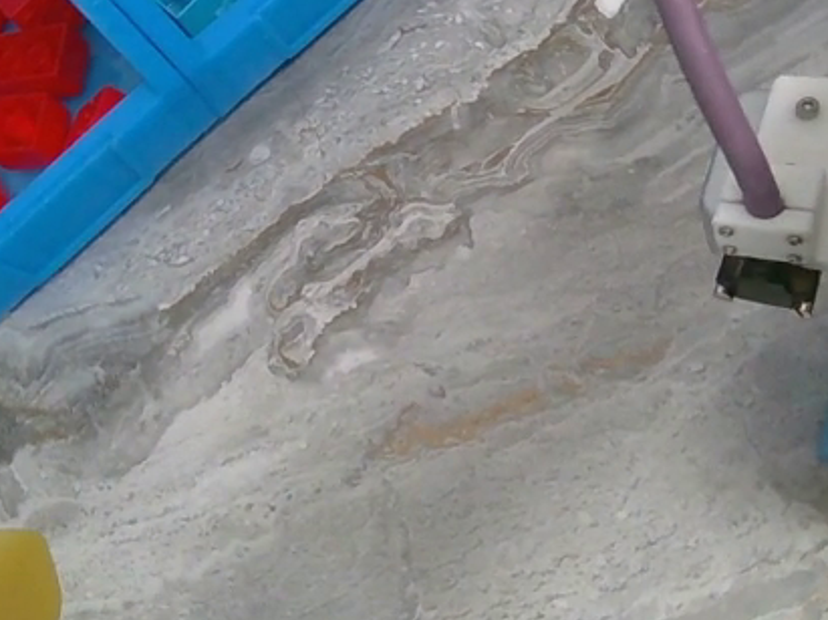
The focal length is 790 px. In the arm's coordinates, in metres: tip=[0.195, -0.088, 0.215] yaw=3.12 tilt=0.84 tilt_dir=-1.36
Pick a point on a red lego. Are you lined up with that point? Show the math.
Red lego: at (25, 137)
Where the gripper would land if lowered vertically: (588, 577)
Error right in the image: about -0.257 m
Error up in the image: about 0.200 m
Image right, in the arm's axes = (cos(yaw), sin(yaw)) = (cos(3.12), sin(3.12)) = (-1.000, 0.022)
Image up, in the arm's axes = (-sin(yaw), cos(yaw)) = (-0.022, -1.000)
Move = error right * image right + error up * image up = -0.257 * (-1.000, 0.022) + 0.200 * (-0.022, -1.000) = (0.253, -0.206) m
Target = tip + move = (0.195, -0.088) + (0.253, -0.206) = (0.448, -0.294) m
Distance to move = sqrt(0.253^2 + (-0.206)^2) = 0.326 m
Lined up (within 0.02 m)? 0.326 >= 0.02, so no
